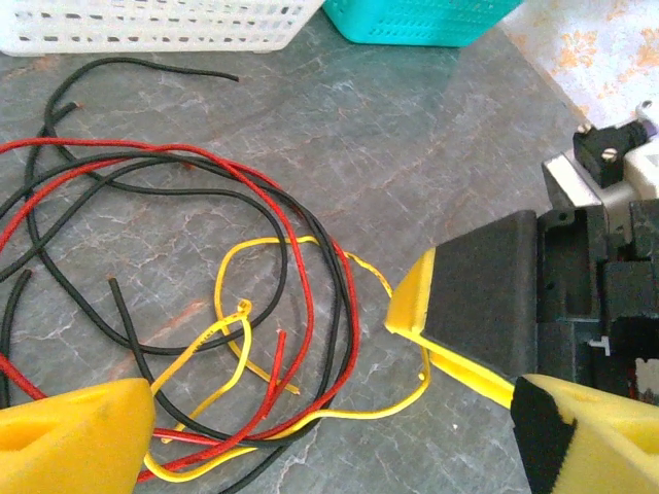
- hand lateral shift for the teal basket at (422, 23): 8.5 cm to the right
- Camera frame vertical offset sign from the gripper's centerline for the white basket at (35, 26): up
- the white basket at (35, 26) distance along gripper axis: 15.8 cm
- Up or down in image to aim the fingers at the teal basket at (422, 23): up
- the teal basket at (422, 23) forward distance from tips along the approach axis: 36.2 cm
- required lateral move for the white basket at (35, 26): left
